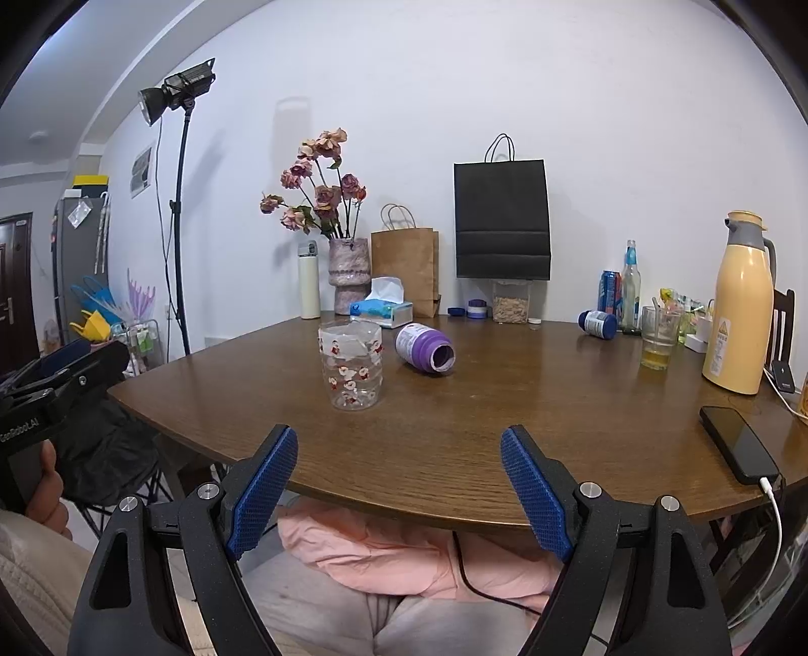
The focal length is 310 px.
how far and which way, in camera directions (left/right, up/down, forward/back), is the vase located at (x=349, y=256) from the tissue box located at (x=391, y=315)? 13.1 centimeters left; 19.3 centimeters up; 15.4 centimeters forward
Quick check: is the purple bottle more than 3.1 centimeters wide? (yes/no) yes
What should the robot do to move the vase located at (x=349, y=256) to where the purple bottle located at (x=424, y=347) is? Give the distances along the camera's left/right, up/down and forward/back. 18.5 centimeters right; 26.4 centimeters down; 46.2 centimeters back
